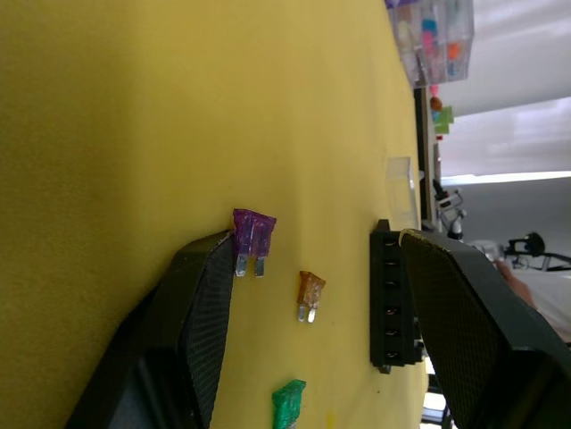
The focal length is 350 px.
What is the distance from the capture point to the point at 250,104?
0.12 m

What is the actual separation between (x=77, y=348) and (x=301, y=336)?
0.315 feet

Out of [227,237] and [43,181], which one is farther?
[227,237]

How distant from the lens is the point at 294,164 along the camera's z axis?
147mm

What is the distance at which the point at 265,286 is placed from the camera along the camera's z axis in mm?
118

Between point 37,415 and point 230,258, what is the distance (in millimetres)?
48

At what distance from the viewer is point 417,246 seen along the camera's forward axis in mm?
88

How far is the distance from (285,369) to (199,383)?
72 mm

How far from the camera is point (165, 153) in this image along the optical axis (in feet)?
0.28

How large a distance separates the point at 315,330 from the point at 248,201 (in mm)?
76

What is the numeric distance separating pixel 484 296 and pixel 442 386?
0.03 m

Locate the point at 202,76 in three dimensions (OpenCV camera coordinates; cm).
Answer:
(-2.3, -3.7, 9.7)

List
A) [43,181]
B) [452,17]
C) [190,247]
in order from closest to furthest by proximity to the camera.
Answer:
[43,181], [190,247], [452,17]

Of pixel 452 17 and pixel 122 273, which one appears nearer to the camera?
pixel 122 273

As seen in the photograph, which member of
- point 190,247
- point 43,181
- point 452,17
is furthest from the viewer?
point 452,17

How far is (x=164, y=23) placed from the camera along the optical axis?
0.281 ft

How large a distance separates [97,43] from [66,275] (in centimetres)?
4.6

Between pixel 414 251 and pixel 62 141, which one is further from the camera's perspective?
pixel 414 251

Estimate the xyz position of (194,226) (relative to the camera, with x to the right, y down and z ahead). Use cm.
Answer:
(-2.3, 0.4, 9.1)

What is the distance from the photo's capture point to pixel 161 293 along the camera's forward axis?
0.205 ft

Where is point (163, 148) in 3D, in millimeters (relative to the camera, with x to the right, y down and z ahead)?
(-29, -15, 83)

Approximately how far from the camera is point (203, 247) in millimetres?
82

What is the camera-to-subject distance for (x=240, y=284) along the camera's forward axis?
105 millimetres
